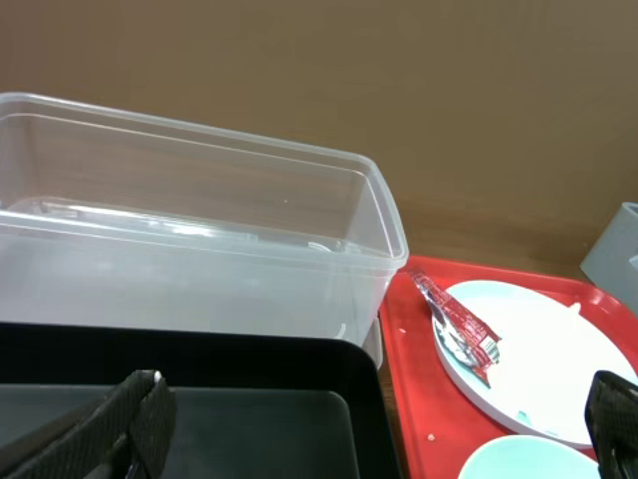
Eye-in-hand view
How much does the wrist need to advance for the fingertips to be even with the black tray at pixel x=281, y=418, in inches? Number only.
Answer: 5
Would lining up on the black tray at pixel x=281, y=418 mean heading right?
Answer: no
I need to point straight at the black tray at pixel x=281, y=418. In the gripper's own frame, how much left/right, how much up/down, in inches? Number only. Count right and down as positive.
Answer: (-3, 6)
